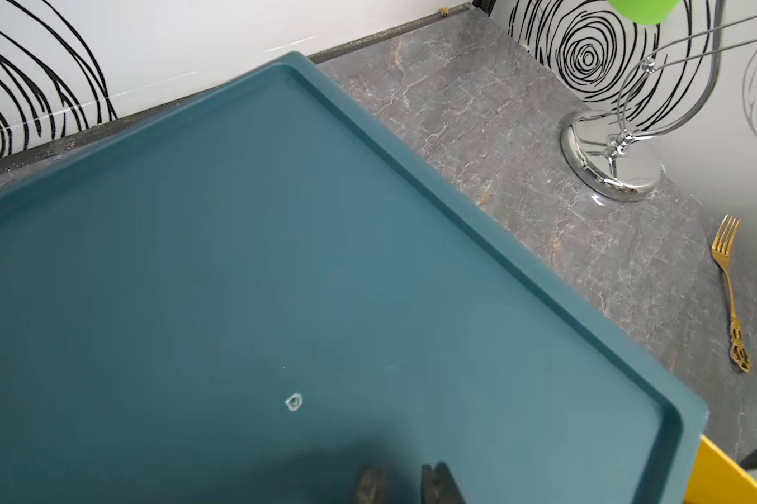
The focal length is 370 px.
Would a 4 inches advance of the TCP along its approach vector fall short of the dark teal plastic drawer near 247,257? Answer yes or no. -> No.
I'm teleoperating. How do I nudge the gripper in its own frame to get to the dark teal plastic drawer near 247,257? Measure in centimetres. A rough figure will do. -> Left by 5 centimetres, up by 4 centimetres, forward by 5 centimetres.
